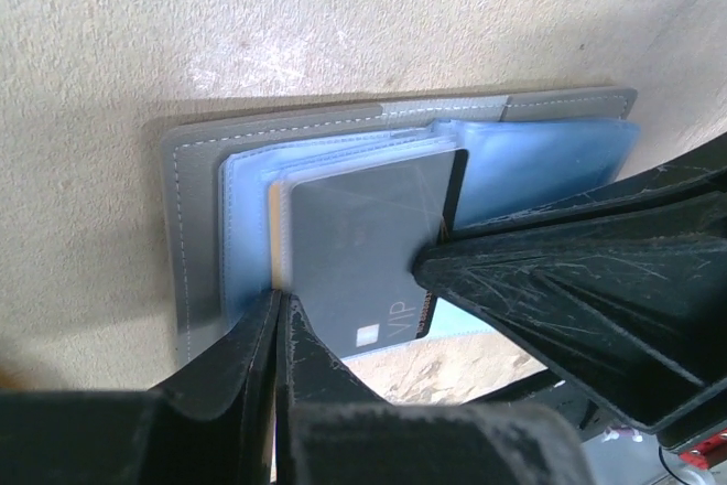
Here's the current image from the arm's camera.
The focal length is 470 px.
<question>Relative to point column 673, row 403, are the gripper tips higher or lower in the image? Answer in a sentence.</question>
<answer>The gripper tips are higher in the image.</answer>
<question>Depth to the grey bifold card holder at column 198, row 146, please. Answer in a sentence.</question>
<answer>It's 0.114 m away.</answer>
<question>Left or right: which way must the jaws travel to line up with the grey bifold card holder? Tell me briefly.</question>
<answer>Left, that's it.</answer>
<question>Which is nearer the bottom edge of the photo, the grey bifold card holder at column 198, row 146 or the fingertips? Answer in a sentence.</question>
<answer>The fingertips are nearer the bottom of the photo than the grey bifold card holder at column 198, row 146.</answer>
